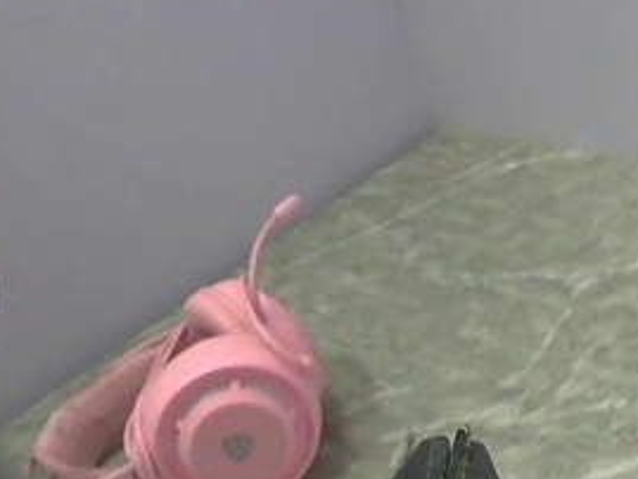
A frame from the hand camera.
Out of pixel (65, 411) and pixel (563, 179), closest to the camera is pixel (65, 411).
The range from the camera to pixel (122, 314) is 32.8 inches.
The estimated depth of pixel (259, 368) from the camera is 21.3 inches.
The camera sees pixel (537, 411) at a depth of 21.7 inches.
In this image, the depth of pixel (328, 15) is roughly 35.1 inches.
